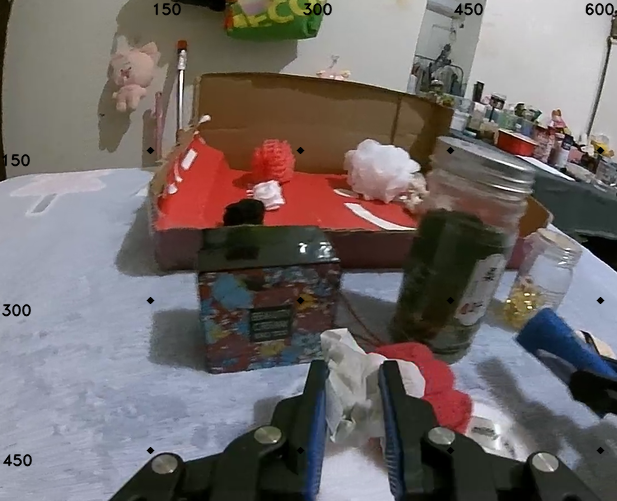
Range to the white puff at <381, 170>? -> 39.9cm
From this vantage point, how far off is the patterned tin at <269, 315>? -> 16.2cm
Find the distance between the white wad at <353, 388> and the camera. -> 11.6cm
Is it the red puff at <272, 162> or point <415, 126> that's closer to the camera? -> the red puff at <272, 162>
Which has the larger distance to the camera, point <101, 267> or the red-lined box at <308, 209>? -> the red-lined box at <308, 209>
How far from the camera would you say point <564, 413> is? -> 15.1cm
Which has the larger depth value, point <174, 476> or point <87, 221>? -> point <87, 221>
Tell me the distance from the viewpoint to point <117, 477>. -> 10.7cm
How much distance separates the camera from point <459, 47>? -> 358.7cm
